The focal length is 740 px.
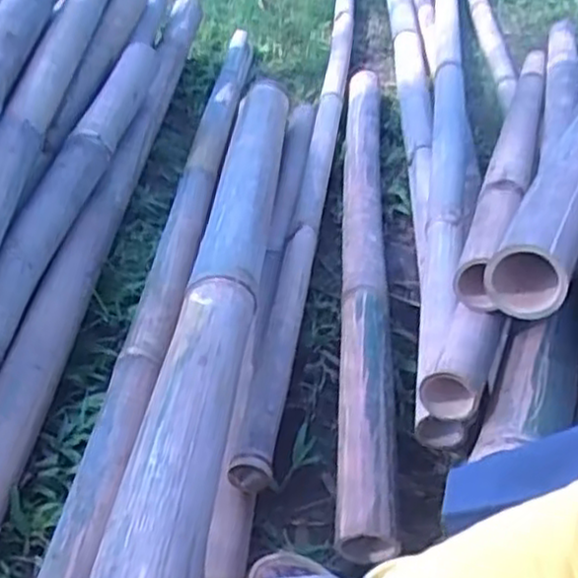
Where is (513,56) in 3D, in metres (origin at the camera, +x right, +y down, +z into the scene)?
(0.511, -0.529, 1.779)

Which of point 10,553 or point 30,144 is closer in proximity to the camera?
point 10,553

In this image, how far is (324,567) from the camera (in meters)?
0.770

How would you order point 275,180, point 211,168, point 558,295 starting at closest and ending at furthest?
point 558,295 < point 275,180 < point 211,168

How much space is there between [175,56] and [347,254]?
0.666 metres

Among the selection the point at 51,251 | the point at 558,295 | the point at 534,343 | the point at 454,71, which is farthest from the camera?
the point at 454,71

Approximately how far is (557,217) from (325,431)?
415 mm

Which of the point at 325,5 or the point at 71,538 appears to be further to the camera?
the point at 325,5

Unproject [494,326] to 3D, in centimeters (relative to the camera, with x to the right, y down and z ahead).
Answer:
(20.0, 3.8, 73.6)

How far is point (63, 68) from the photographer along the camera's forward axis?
1.140m

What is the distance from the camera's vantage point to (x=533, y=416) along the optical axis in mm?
659

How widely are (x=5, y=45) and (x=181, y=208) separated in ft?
1.171

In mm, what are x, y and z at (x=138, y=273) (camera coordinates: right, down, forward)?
(-233, -23, 1134)

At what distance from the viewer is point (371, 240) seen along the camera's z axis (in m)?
1.126

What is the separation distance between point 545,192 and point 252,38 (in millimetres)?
1515

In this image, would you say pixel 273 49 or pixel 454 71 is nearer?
pixel 454 71

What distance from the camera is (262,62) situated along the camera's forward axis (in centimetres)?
195.0

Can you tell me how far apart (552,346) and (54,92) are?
0.800 metres

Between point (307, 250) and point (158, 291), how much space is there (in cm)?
23.4

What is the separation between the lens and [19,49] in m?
1.124

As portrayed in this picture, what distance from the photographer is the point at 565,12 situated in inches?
76.32

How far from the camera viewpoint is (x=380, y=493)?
2.472ft

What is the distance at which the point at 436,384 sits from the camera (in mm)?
675
